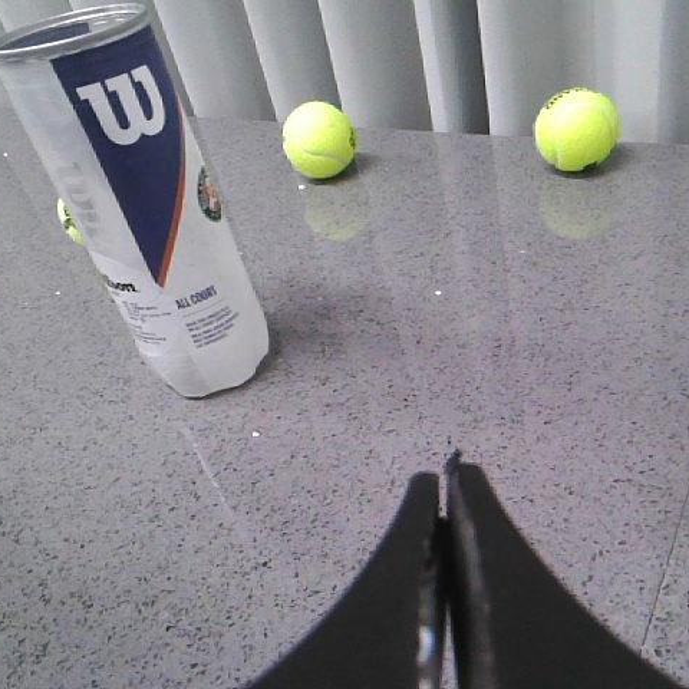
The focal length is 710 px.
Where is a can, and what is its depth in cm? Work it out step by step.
Location: (145, 201)
Endpoints: (78, 225), (209, 175)
Apparent size = √((209 − 78)² + (225 − 175)²) = 140 px
True size ≈ 6.8 cm
Depth = focal length × true size / apparent size = 710 × 6.8 / 140 = 34.5 cm
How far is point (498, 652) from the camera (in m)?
0.066
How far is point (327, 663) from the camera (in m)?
0.065
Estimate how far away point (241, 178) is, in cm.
69.2
